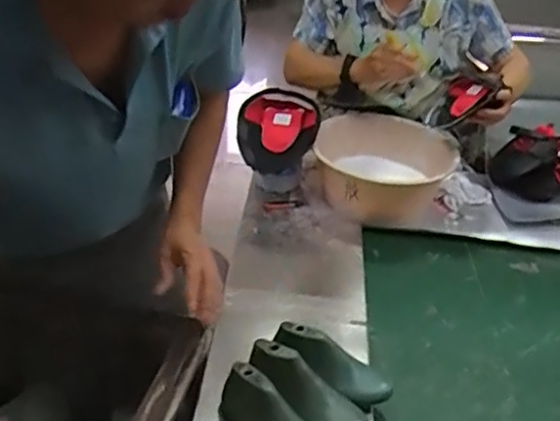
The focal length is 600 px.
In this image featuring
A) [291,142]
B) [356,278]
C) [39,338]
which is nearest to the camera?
[39,338]

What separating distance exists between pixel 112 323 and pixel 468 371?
0.562 metres

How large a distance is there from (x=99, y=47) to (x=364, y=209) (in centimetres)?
67.5

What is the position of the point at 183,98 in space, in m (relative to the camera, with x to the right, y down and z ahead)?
(-0.124, -0.143, 0.766)

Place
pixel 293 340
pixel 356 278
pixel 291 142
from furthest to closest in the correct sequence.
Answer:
pixel 291 142
pixel 356 278
pixel 293 340

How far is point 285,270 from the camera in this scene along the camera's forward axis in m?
1.164

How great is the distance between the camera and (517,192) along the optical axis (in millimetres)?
1274

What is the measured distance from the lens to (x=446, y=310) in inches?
41.15

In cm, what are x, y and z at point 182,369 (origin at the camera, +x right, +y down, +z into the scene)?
(-12.7, 20.6, 77.8)

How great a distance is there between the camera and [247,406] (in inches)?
30.14

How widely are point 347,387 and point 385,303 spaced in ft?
0.902

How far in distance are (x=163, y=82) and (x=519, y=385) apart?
69.6cm

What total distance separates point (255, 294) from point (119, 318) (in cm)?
22.8

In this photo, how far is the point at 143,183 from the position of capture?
0.868 metres

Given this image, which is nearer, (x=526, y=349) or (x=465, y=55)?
(x=526, y=349)

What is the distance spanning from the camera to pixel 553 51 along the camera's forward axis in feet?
5.847

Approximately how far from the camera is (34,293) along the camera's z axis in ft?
2.994

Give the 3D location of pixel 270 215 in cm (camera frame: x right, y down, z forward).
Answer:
(-2.0, 1.1, 120.2)

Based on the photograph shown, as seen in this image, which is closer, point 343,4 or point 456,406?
point 456,406

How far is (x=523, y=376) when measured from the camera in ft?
3.067

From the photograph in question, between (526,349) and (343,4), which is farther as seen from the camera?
(343,4)

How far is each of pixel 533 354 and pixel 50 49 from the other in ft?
2.802

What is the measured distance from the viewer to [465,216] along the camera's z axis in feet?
4.101
